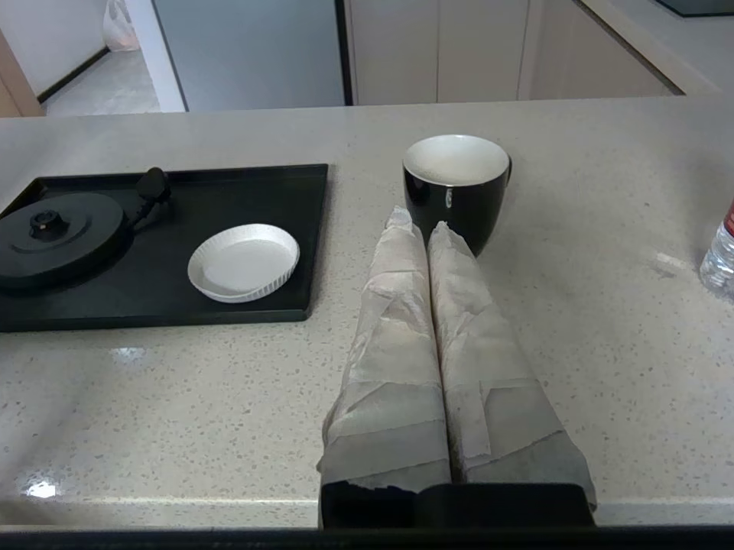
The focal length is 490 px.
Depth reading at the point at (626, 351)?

Approximately 14.6 inches

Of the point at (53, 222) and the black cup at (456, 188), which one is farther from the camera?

The point at (53, 222)

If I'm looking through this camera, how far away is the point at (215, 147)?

Approximately 26.1 inches

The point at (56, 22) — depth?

Approximately 135.5 inches

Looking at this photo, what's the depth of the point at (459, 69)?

Approximately 73.1 inches

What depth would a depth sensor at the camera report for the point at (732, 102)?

Approximately 26.2 inches

